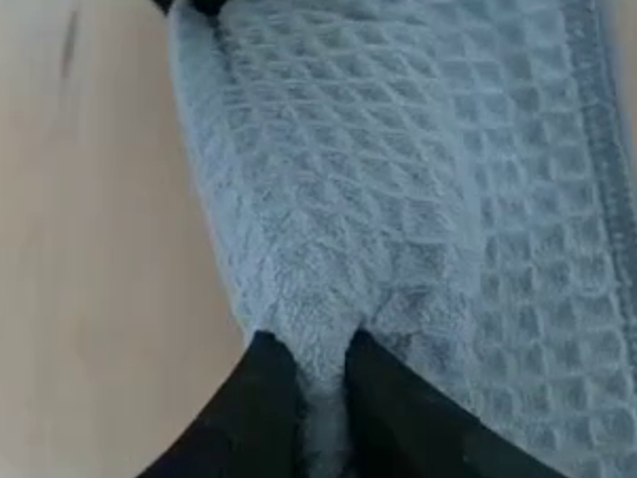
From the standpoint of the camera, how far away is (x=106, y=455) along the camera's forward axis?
0.532ft

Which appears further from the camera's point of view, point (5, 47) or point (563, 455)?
point (5, 47)

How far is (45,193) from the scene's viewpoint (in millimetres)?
182

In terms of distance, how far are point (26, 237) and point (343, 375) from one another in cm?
11.9

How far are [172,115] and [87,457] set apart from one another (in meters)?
0.089

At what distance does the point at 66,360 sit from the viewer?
17.0cm

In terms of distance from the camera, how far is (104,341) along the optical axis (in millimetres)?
168

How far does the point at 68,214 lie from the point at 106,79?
0.126ft

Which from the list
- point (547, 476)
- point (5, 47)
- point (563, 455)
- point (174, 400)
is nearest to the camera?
point (547, 476)

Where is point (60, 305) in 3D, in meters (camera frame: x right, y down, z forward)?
(-0.067, 0.017, 0.174)

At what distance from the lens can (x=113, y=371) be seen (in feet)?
0.545

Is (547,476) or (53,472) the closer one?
(547,476)

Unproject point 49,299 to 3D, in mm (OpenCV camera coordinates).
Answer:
(-71, 16, 175)

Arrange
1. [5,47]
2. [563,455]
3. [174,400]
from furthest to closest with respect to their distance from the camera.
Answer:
[5,47] > [174,400] > [563,455]

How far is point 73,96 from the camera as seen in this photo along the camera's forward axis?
186 mm

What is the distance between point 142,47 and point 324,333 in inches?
4.51

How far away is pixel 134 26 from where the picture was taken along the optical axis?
7.26 inches

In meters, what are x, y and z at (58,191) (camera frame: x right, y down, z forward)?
(-0.070, -0.013, 0.181)

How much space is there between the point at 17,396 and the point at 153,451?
42 mm

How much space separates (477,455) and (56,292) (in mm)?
137

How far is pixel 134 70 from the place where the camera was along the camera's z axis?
182 mm

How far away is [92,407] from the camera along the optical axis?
16.6 centimetres
